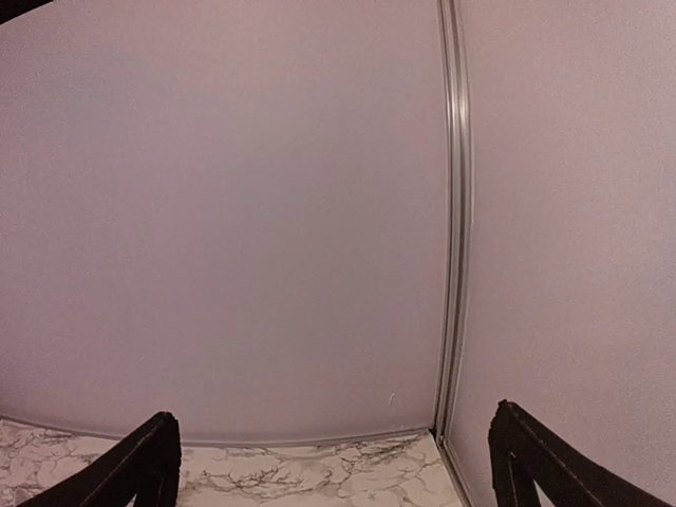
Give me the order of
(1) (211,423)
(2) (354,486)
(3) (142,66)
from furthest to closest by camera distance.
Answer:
(1) (211,423)
(2) (354,486)
(3) (142,66)

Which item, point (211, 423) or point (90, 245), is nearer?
point (90, 245)

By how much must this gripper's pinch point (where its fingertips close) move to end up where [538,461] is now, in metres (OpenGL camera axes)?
(0.046, 0.005, 0.031)

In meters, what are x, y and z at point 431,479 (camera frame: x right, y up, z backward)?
(0.188, -0.419, -0.560)

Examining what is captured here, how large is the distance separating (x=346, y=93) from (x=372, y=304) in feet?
1.175

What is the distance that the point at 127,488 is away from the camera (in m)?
0.066

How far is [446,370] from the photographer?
0.664 meters

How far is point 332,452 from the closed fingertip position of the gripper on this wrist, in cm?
66.0

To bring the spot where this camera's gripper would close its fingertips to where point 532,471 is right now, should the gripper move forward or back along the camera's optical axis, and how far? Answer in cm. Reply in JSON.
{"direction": "back", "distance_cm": 2.9}

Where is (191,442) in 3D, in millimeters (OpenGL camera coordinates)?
(-297, -413, -674)

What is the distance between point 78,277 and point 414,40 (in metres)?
0.736

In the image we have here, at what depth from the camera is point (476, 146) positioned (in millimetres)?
519

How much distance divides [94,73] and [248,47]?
28.2 cm

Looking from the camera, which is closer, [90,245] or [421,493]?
[421,493]

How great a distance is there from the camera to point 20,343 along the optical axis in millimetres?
607

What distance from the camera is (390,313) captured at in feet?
2.099

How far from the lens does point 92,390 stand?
0.641 meters

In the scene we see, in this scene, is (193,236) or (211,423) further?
(211,423)

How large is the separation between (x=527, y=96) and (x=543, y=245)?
0.176m

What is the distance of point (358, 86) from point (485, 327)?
43.3 cm

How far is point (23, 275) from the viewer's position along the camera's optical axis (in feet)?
1.868

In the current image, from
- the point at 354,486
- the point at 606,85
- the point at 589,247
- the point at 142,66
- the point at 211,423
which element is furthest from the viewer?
the point at 211,423

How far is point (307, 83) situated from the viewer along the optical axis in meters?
0.530

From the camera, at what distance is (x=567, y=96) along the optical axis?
0.286 m

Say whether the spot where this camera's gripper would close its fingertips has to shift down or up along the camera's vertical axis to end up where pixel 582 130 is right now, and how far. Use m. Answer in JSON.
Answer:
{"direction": "up", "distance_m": 0.165}

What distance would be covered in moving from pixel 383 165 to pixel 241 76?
0.885 feet

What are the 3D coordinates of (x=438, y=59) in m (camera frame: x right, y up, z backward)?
(0.181, 0.315, -0.527)
